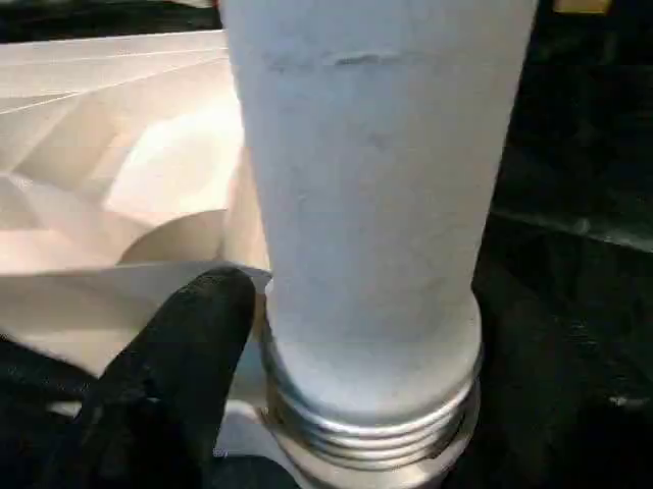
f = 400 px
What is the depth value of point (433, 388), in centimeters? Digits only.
7.1
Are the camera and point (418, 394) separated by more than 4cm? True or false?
True
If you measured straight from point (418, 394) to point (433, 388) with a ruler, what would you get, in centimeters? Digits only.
0.3
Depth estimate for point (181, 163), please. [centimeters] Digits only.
29.1
